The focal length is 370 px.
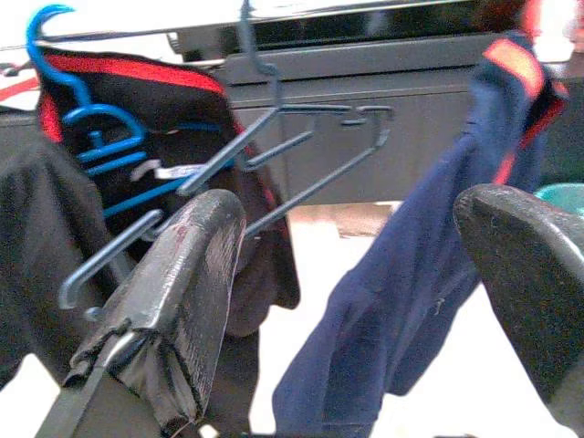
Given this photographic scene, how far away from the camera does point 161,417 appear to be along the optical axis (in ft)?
0.202

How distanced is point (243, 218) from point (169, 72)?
0.932 feet

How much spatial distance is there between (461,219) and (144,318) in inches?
3.18

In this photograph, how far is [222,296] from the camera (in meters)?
0.080

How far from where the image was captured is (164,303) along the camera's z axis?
5.8cm

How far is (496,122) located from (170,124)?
0.927ft

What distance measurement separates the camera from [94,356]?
0.056 metres

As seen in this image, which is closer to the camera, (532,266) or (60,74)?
(532,266)

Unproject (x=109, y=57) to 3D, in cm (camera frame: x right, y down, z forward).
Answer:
(-15.5, -13.5, 30.8)

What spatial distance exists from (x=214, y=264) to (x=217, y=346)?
1.8 centimetres

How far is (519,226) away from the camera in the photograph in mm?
73

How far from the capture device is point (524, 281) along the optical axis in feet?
0.244

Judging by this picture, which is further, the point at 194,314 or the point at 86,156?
the point at 86,156

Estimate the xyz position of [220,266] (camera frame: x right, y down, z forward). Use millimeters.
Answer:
(-15, 11, 77)

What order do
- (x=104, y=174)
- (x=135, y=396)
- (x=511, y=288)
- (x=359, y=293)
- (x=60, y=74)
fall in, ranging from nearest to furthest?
(x=135, y=396) < (x=511, y=288) < (x=359, y=293) < (x=60, y=74) < (x=104, y=174)

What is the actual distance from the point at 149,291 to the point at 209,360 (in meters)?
0.020

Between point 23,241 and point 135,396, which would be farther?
point 23,241

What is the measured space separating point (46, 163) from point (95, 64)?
3.68 inches

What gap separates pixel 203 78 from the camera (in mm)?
344

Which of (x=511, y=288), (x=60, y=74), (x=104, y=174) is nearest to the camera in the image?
(x=511, y=288)

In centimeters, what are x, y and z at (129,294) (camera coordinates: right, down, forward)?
(-2.8, 1.3, 6.2)

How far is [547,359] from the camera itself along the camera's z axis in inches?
2.76

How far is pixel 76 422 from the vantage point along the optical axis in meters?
0.049
